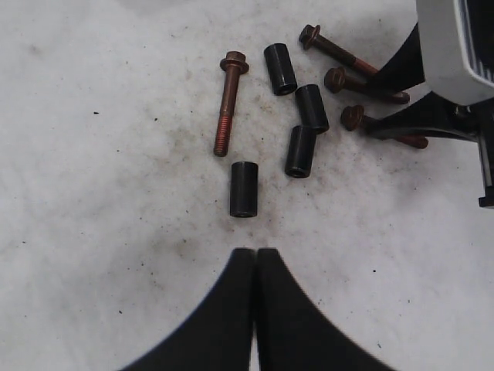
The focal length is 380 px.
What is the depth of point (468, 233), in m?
0.30
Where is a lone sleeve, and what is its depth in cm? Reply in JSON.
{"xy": [245, 189], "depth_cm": 23.7}
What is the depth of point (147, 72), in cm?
25.7
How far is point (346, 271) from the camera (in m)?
0.26
